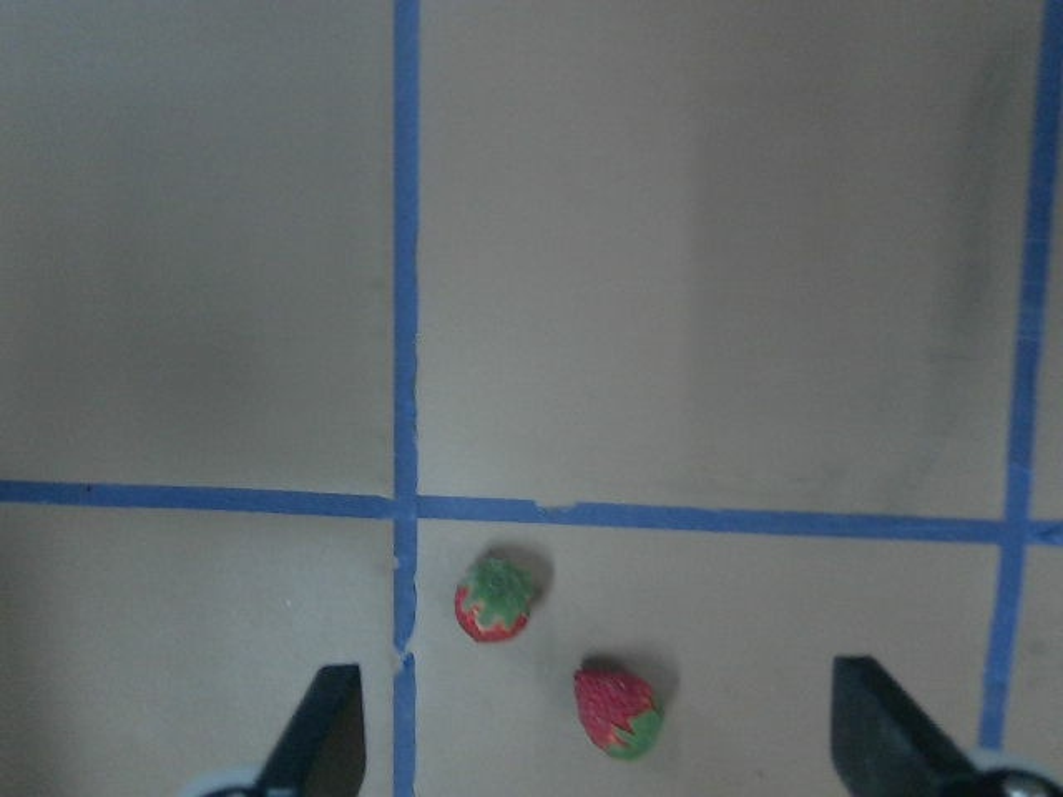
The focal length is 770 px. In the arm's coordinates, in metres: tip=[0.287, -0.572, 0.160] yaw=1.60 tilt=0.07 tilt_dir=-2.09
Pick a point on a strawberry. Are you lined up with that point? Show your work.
Strawberry: pixel (615, 701)
Going straight down, the gripper lands at: (591, 517)
Error right in the picture ≈ 0.008 m
Error up in the picture ≈ -0.067 m
Picture right, in the arm's axes = (cos(yaw), sin(yaw)) = (cos(1.60), sin(1.60)) = (-0.029, 1.000)
Picture up, in the arm's axes = (-sin(yaw), cos(yaw)) = (-1.000, -0.029)
Move = error right * picture right + error up * picture up = 0.008 * (-0.029, 1.000) + (-0.067) * (-1.000, -0.029) = (0.067, 0.010) m
Target = tip + move = (0.287, -0.572) + (0.067, 0.010) = (0.354, -0.562) m
Length of the move = sqrt(0.067^2 + 0.010^2) = 0.068 m
Lined up (within 0.02 m)? 0.068 >= 0.02, so no
